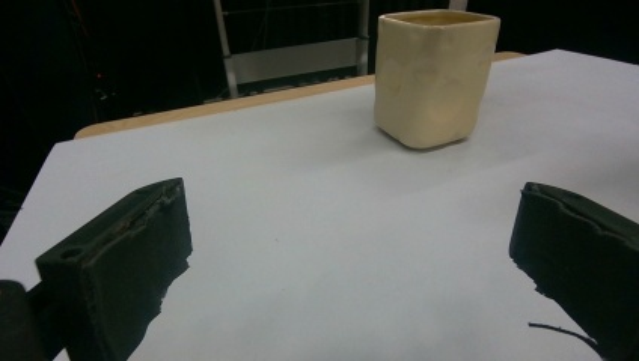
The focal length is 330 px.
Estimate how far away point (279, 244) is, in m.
0.219
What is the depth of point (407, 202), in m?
0.251
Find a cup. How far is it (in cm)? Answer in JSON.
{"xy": [436, 74], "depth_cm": 26.6}
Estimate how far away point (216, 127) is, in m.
0.380
